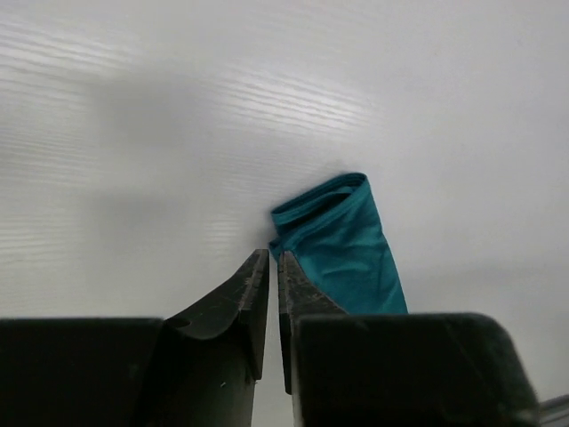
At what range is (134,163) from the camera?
0.206m

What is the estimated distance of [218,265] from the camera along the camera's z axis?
0.249 m

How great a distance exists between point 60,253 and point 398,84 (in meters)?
0.258

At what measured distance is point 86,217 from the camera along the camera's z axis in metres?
0.205

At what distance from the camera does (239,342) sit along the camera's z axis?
0.167 feet

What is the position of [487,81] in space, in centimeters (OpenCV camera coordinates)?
(17.3, -11.8, 29.7)

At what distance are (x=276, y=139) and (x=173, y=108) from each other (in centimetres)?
6.9

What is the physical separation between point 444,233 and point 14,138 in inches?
13.27

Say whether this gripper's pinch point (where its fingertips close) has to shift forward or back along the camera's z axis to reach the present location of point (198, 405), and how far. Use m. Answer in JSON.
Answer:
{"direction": "back", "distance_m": 0.107}

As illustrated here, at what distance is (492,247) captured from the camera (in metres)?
0.371

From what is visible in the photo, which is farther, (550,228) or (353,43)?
(550,228)

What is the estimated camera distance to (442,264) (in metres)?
0.346

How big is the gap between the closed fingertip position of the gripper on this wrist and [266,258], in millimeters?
16

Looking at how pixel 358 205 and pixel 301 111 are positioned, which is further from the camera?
pixel 358 205

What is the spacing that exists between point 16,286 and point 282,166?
0.178m

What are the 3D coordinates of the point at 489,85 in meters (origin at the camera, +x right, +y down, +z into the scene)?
(0.176, -0.115, 0.299)

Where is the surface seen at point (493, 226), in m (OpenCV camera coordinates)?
(0.216, 0.008, 0.361)

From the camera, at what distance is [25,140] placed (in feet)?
0.597

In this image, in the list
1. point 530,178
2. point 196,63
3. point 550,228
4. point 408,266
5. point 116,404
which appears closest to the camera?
point 116,404

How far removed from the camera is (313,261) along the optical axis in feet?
0.886

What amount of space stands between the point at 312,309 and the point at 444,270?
1.017 ft

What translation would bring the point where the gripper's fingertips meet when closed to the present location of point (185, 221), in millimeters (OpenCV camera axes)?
(-61, -15, 80)

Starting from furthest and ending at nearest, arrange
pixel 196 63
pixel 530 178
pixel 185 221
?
1. pixel 530 178
2. pixel 185 221
3. pixel 196 63

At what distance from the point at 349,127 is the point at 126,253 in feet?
0.581

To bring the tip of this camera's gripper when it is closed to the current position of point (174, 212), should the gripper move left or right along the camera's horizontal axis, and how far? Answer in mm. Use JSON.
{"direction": "left", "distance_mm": 67}

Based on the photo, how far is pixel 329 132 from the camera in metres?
0.251

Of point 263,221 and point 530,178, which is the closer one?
point 263,221
